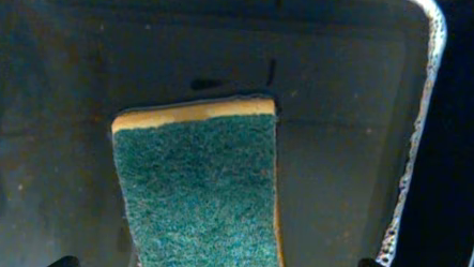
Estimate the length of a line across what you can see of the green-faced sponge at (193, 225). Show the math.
True size ≈ 4.8 cm
Opposite edges: (129, 230), (276, 220)
Size in pixels = √((276 − 129)² + (230 − 220)²) = 147 px
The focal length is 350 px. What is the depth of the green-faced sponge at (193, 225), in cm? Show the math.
Depth = focal length × true size ÷ size in pixels = 350 × 4.8 ÷ 147 = 11.4 cm
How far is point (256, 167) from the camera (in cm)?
11.3
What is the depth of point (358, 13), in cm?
13.2
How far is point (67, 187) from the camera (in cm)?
13.7
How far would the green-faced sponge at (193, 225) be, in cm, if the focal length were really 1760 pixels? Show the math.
Depth = focal length × true size ÷ size in pixels = 1760 × 4.8 ÷ 147 = 57.5 cm
